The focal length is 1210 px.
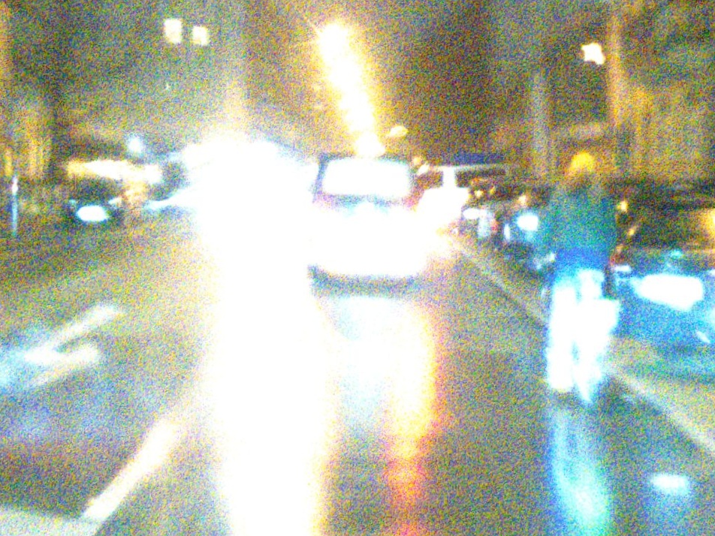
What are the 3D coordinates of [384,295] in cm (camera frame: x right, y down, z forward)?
(37, 37, 1705)

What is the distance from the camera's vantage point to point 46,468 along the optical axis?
6812mm

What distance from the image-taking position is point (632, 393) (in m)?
9.15

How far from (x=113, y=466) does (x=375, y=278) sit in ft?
33.9

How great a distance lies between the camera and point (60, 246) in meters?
34.7

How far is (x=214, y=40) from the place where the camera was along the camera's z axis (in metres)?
76.6

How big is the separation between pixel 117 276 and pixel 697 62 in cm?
1729

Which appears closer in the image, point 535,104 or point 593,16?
point 593,16

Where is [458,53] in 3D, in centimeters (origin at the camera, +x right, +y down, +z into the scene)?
(597, -1208, 7093)

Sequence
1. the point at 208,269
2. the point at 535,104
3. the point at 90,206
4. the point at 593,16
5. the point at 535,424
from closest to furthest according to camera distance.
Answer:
the point at 535,424 → the point at 208,269 → the point at 90,206 → the point at 593,16 → the point at 535,104

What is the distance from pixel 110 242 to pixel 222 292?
19018mm

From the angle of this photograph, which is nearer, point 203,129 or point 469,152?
point 469,152

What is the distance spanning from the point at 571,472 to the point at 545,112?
58441 millimetres

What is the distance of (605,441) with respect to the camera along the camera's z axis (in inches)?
342

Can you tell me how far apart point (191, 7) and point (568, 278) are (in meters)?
69.7

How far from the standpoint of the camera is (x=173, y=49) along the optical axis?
7568 cm

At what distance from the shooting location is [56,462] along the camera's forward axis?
6.89 metres

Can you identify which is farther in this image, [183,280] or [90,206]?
[90,206]

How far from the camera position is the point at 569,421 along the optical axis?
8.79m

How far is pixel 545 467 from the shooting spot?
8807 millimetres

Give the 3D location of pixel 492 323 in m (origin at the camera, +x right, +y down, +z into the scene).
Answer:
(1.53, 0.60, 13.79)

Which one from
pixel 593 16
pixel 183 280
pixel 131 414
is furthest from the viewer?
pixel 593 16

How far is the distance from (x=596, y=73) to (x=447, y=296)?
1182 inches
